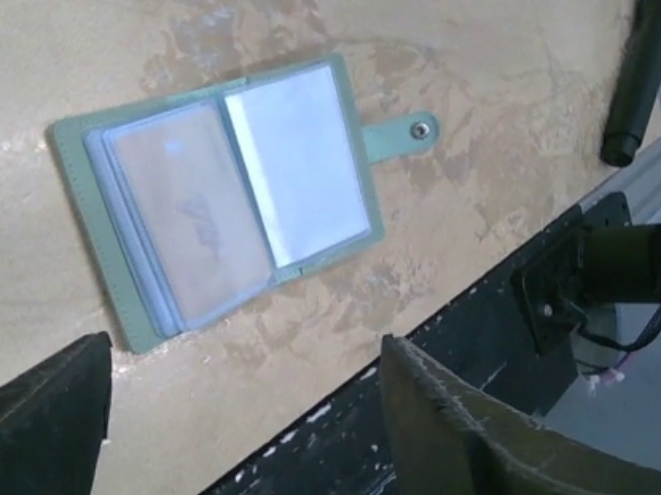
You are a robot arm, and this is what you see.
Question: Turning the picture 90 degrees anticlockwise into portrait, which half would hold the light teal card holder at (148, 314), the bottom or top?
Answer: bottom

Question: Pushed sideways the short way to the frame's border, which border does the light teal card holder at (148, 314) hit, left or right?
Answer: left

